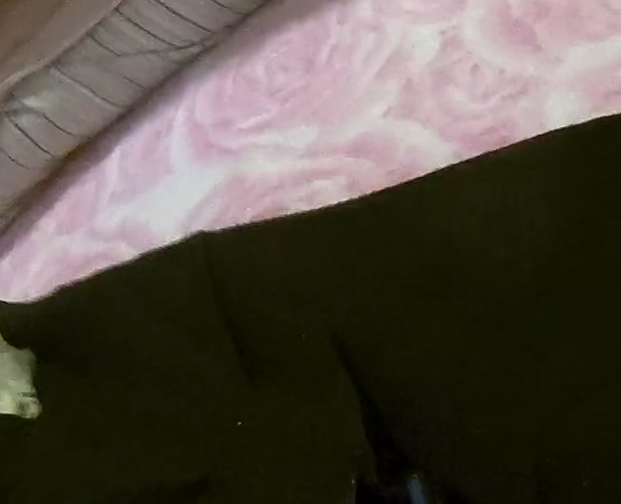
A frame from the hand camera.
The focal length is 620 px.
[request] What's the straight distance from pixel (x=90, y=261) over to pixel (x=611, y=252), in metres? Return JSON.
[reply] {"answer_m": 0.278}
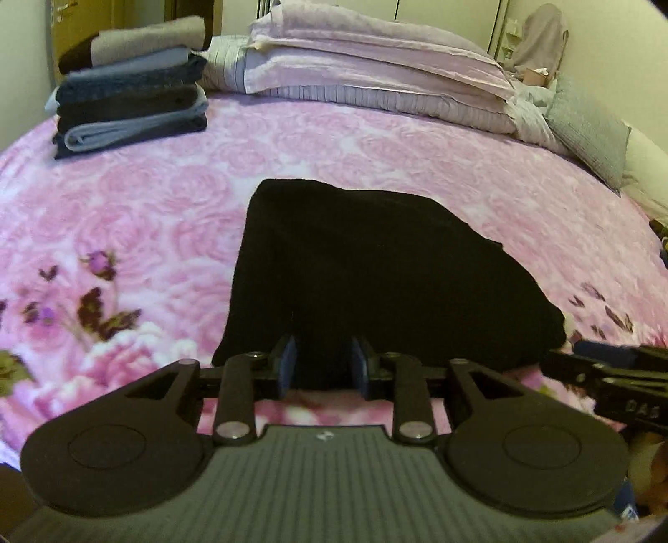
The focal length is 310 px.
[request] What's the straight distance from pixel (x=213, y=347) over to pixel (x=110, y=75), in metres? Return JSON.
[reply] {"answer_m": 0.533}
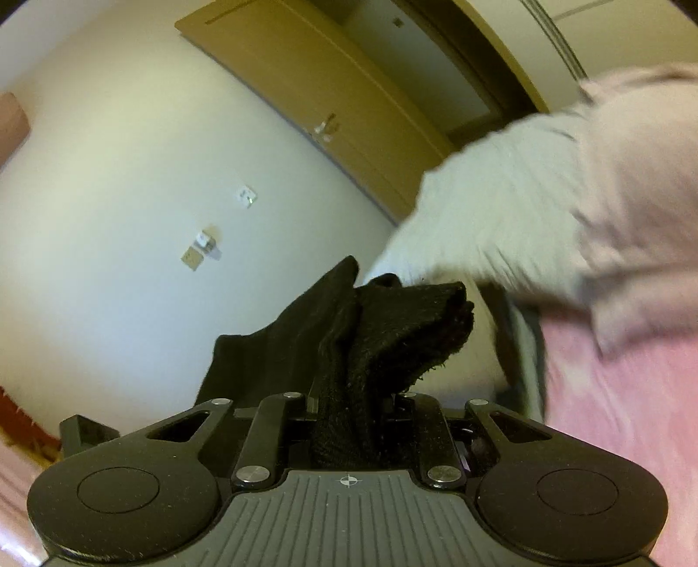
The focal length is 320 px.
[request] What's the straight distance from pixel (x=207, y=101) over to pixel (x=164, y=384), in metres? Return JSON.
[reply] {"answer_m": 1.362}
